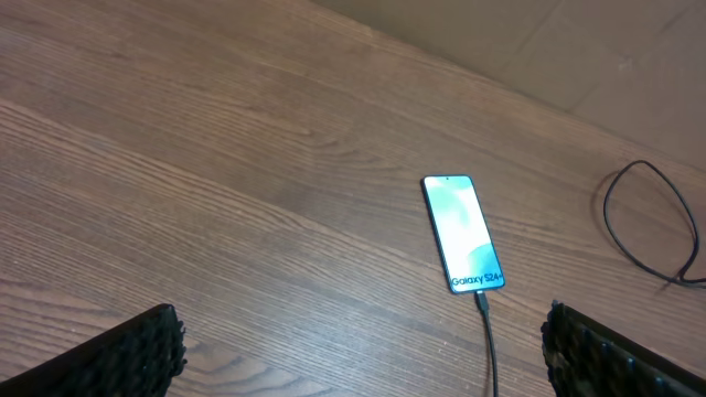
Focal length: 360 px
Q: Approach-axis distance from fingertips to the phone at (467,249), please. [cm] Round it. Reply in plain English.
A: 30 cm in the pointing direction.
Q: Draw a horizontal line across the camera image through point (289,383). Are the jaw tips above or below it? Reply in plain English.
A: In the camera image, the jaw tips are above point (289,383).
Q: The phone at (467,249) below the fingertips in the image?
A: No.
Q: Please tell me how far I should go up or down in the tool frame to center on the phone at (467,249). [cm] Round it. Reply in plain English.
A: It's 18 cm down in the gripper's frame.
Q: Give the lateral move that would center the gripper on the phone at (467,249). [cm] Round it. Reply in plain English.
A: Approximately 14 cm to the right.
